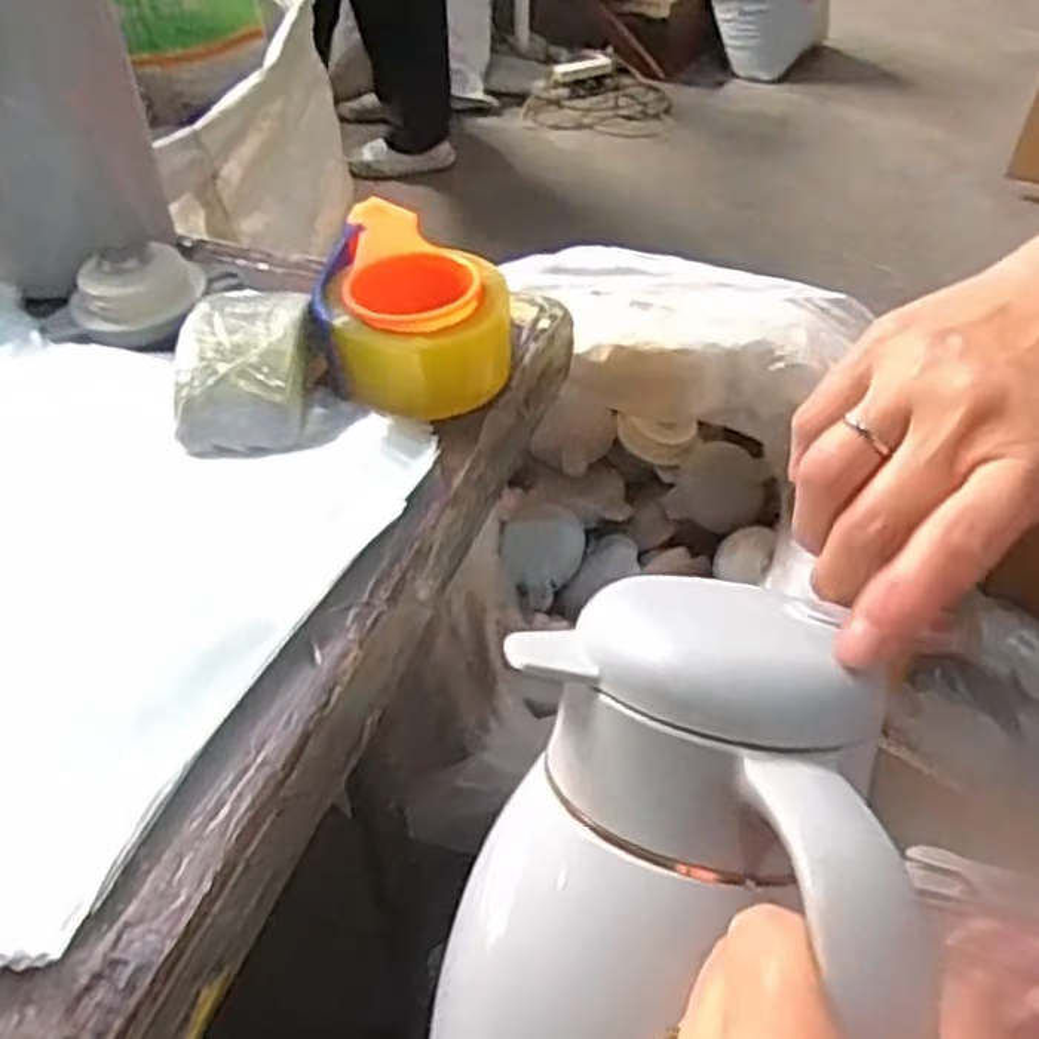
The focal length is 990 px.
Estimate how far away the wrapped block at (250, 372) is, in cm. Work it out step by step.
Edge pixels: (242, 290), (242, 454)
Actual size: about 9.1 cm
Apparent size = 454 - 290 = 164 px
Depth = focal length * actual size / apparent size = 990 * 9.1 / 164 = 54.9 cm
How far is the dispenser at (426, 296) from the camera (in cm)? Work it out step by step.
Edge pixels: (402, 207), (404, 418)
Actual size: about 12.9 cm
Apparent size = sqrt((404 - 402)^2 + (418 - 207)^2) = 211 px
Depth = focal length * actual size / apparent size = 990 * 12.9 / 211 = 60.5 cm
